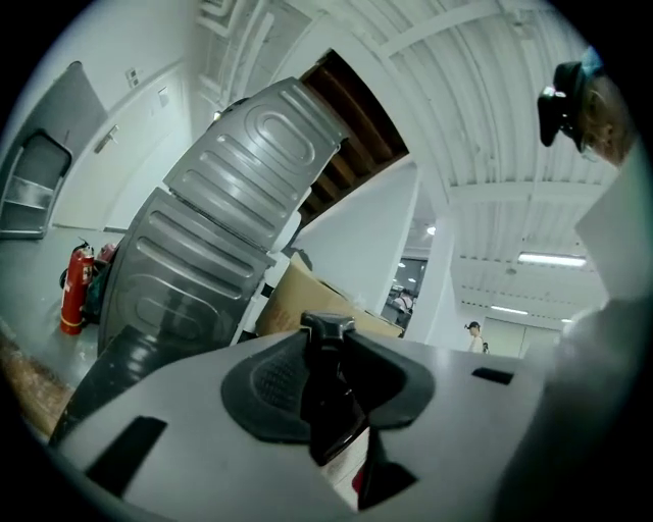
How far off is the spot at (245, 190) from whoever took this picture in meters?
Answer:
0.51
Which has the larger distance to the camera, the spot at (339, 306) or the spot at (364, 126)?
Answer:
spot at (364, 126)
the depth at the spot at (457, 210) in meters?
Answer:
1.74
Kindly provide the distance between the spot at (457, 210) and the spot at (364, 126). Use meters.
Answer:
1.70
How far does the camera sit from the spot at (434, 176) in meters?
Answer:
1.33
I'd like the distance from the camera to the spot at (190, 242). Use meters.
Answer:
0.41
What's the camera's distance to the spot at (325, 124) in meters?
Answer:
0.67
